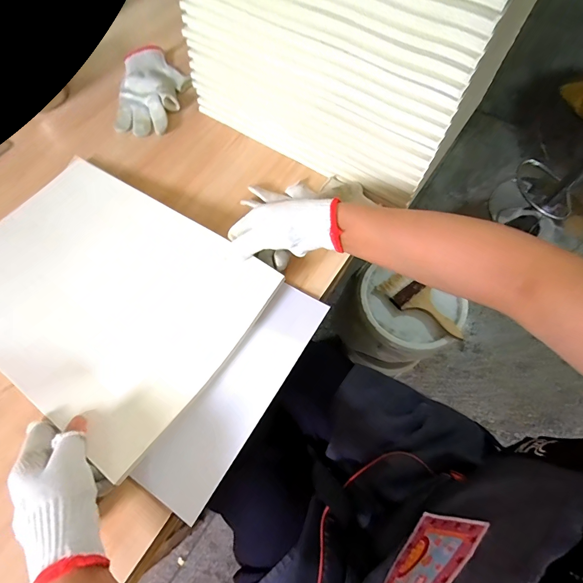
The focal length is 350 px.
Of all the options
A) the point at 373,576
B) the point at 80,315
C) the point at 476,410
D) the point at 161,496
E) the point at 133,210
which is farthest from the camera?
the point at 476,410

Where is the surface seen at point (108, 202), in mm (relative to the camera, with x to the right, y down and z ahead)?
(-249, -121, 478)

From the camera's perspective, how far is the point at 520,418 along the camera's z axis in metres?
1.14

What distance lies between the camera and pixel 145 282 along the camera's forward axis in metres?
0.43

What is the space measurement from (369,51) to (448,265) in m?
0.23

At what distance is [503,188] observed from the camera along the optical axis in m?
1.49

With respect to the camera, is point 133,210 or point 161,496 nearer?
point 161,496

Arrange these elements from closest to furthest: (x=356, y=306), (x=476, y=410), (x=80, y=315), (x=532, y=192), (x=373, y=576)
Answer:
1. (x=373, y=576)
2. (x=80, y=315)
3. (x=356, y=306)
4. (x=476, y=410)
5. (x=532, y=192)

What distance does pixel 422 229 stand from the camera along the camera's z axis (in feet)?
1.14

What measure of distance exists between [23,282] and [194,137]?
315 mm

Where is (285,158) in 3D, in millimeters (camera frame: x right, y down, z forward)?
(-9, -205, 540)

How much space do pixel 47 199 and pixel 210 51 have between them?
0.30 meters

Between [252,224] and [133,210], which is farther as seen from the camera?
[133,210]

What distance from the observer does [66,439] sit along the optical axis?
0.995 ft

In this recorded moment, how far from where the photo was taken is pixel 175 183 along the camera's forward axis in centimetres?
50.8

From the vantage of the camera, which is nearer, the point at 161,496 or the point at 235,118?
the point at 161,496

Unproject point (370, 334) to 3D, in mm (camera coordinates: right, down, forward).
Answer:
(180, 98, 802)

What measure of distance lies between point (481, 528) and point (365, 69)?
42.4 cm

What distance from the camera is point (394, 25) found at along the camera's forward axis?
1.060 feet

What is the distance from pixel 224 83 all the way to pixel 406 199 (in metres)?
0.30

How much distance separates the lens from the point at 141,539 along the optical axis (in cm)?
32.3

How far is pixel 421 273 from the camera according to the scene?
36.3cm

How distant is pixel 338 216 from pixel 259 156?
25.0 cm
